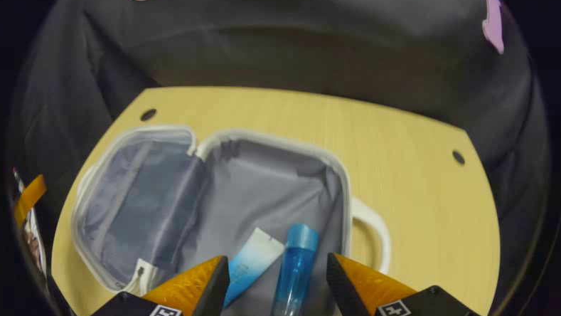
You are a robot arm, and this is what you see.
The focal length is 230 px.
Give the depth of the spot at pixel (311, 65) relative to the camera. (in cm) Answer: around 58.2 cm
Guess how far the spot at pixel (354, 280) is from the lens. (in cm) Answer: around 10.7 cm
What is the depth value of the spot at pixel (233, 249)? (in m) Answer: around 0.283 m
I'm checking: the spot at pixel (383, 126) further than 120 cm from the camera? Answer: no
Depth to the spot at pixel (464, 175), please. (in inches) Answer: around 15.7 in
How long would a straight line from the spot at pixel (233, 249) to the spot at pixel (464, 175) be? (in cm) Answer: around 49.8 cm
